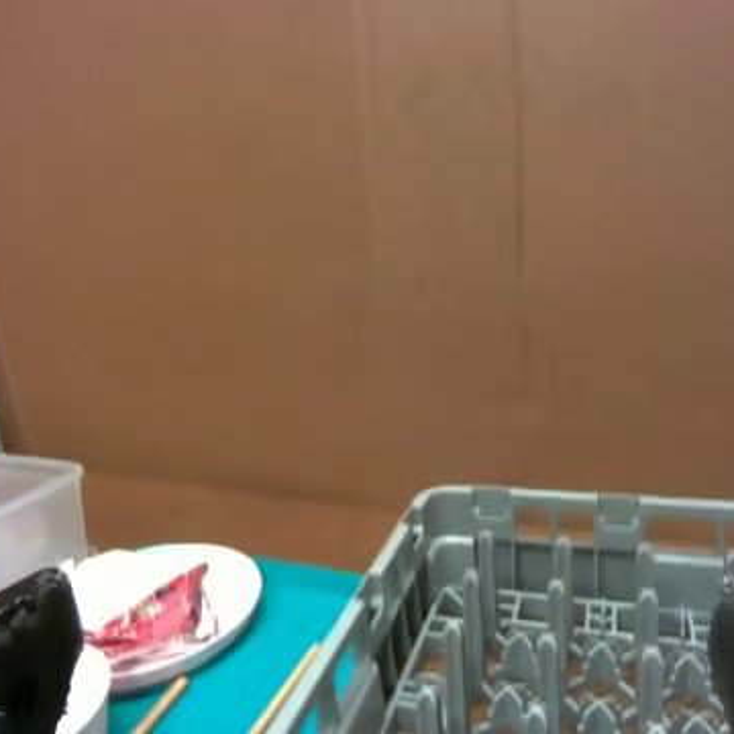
Prompt: Measure the gap from the fingertips to the dish rack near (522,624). Give it in mm.
Response: 423 millimeters.

